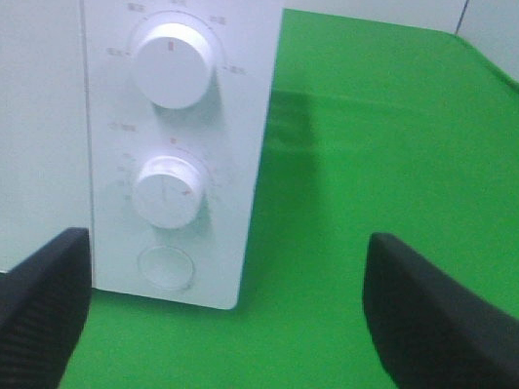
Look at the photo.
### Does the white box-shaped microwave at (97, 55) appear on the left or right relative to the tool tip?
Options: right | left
left

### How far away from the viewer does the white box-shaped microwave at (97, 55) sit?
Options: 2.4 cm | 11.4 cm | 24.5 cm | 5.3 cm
24.5 cm

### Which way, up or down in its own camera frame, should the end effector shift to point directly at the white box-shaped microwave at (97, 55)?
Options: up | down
up

